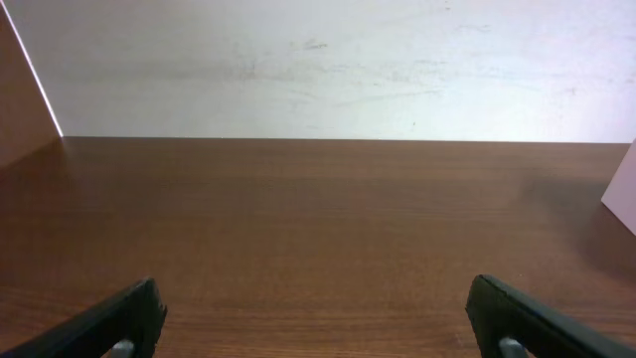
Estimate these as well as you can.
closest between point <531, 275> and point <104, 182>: Point <531, 275>.
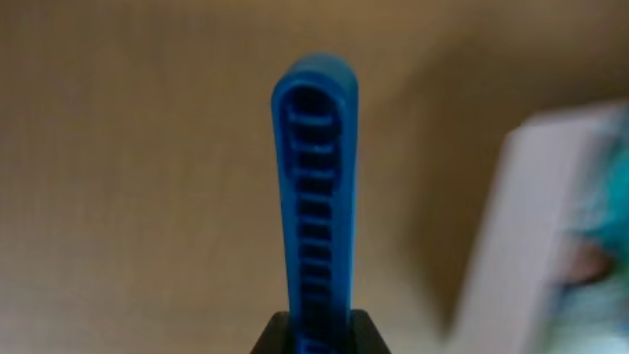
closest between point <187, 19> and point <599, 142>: Point <599, 142>.
